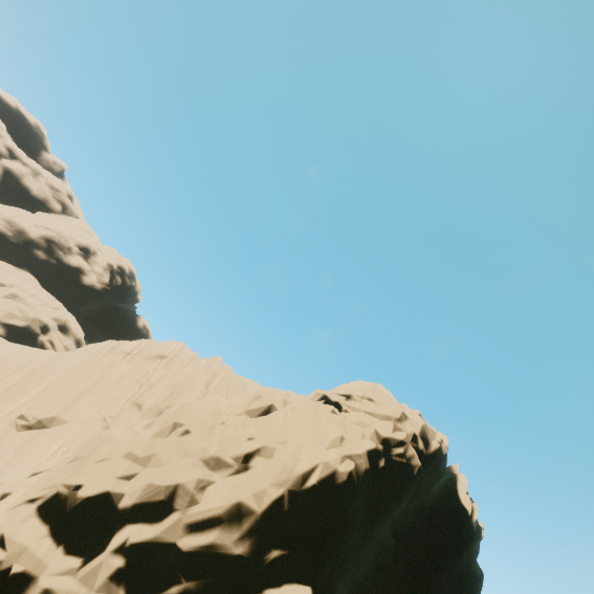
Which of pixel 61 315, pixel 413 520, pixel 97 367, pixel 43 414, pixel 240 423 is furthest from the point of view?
pixel 61 315

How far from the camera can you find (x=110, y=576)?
10.6 metres

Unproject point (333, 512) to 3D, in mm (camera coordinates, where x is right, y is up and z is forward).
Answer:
(1349, -7954, 11959)

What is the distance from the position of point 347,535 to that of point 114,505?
8.50 metres

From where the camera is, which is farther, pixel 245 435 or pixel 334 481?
pixel 245 435

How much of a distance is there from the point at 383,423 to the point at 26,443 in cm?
1877

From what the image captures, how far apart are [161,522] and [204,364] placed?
21.7 m

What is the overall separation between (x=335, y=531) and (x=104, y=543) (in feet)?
26.6

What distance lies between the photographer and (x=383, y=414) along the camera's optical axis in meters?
17.0

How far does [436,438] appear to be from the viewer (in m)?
18.1

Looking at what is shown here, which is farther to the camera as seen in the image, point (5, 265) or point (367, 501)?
point (5, 265)

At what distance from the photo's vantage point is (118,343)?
33.4 m

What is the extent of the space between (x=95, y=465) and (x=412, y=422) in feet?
48.5

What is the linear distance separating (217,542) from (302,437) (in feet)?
15.7

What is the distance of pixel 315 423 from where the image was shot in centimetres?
1458

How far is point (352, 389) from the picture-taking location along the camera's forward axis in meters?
18.5

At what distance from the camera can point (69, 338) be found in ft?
223

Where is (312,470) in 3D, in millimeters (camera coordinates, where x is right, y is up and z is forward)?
(590, -6510, 12196)

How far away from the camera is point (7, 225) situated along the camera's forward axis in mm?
72804

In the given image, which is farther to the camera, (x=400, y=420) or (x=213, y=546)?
(x=400, y=420)

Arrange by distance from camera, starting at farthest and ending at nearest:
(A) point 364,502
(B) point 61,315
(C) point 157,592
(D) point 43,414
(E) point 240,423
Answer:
(B) point 61,315, (D) point 43,414, (E) point 240,423, (A) point 364,502, (C) point 157,592

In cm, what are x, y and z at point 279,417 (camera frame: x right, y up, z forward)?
(-84, -579, 1571)

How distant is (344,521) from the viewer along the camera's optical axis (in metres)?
12.0
